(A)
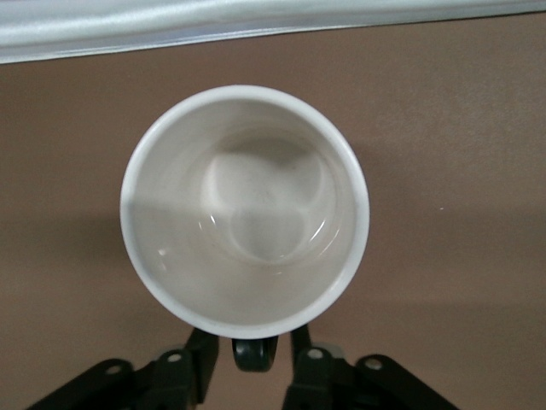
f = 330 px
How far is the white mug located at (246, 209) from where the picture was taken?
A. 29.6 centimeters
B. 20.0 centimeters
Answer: B.
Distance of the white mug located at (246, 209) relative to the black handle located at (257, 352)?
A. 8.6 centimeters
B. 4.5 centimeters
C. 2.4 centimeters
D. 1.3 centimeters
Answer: A.
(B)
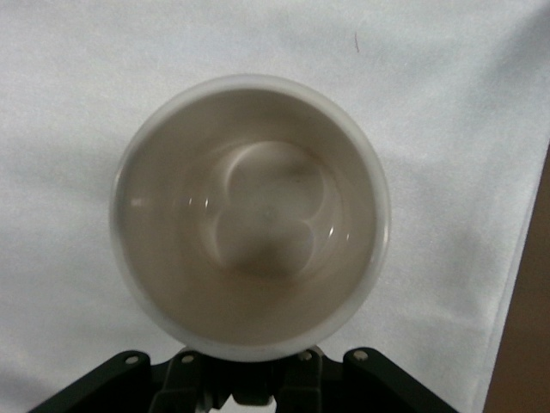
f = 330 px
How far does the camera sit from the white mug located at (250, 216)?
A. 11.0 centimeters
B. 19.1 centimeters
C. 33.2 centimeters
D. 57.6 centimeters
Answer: B.
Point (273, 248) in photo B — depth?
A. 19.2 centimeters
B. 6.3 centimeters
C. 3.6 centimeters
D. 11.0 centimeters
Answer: A.
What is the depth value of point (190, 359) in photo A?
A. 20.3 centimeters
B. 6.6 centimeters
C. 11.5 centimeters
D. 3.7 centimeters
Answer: C.
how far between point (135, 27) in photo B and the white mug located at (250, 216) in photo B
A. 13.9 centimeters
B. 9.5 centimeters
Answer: A.
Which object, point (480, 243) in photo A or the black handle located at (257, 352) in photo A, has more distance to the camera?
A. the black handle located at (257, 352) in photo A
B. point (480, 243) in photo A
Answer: B.
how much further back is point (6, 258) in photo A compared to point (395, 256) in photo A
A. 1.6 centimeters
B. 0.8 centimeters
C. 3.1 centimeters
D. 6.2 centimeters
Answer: C.
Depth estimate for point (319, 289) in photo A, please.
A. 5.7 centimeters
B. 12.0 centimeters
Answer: B.
